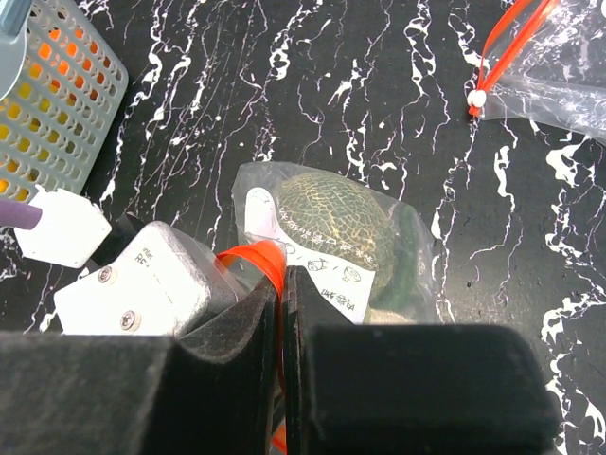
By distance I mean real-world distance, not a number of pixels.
From the point at column 13, row 315 to the point at column 516, row 96 it is twenty-three inches.
From the point at column 114, row 266 to the point at column 543, row 191 it is fourteen inches.
From the point at column 21, row 162 to the point at column 561, row 372 it is twenty inches.
Relative to the camera, the point at column 516, row 96 sits at a depth of fourteen inches.
The z-distance from the camera to the point at column 21, row 162 is fourteen inches.
Along the camera's viewing axis, the point at column 13, row 315 is sixteen inches out.
Subtracting the depth of the point at column 561, row 372 from that of the point at column 566, row 120 gives two inches.
The depth of the point at column 543, row 191 is thirteen inches.
